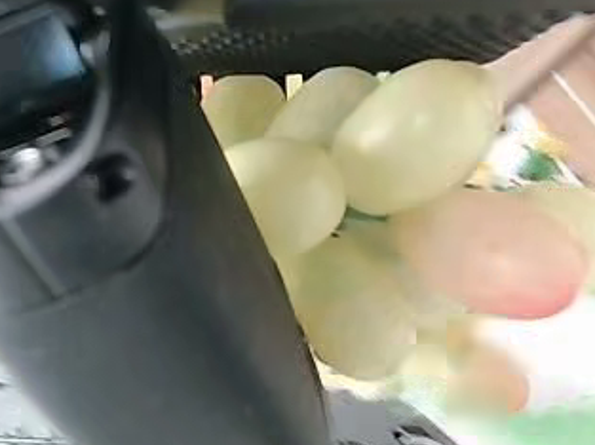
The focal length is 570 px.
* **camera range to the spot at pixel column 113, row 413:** 0.062 meters
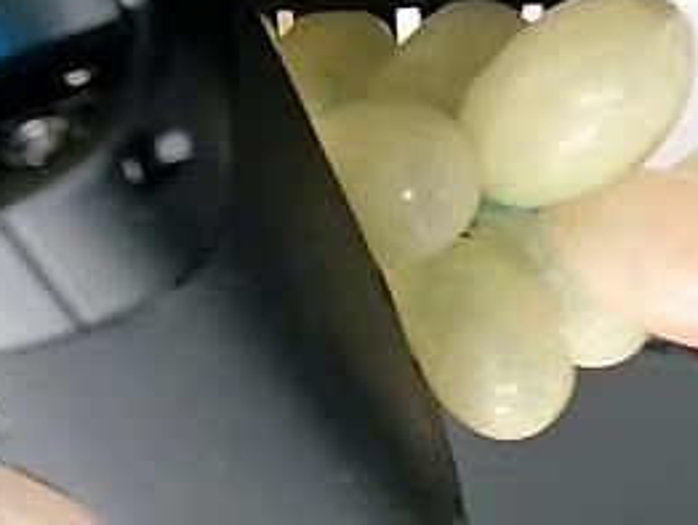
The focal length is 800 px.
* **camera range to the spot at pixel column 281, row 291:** 0.061 meters
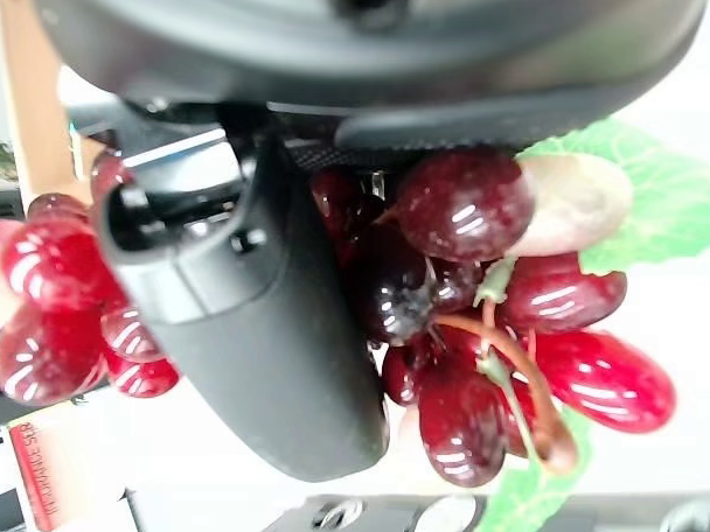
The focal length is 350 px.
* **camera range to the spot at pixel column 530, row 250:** 0.082 meters
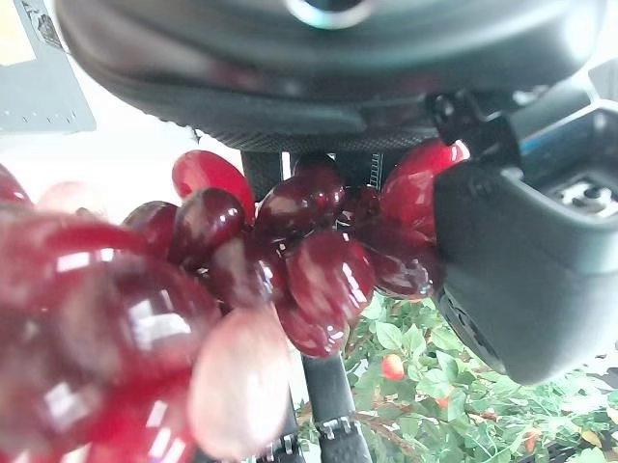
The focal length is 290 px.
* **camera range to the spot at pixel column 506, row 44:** 0.043 meters
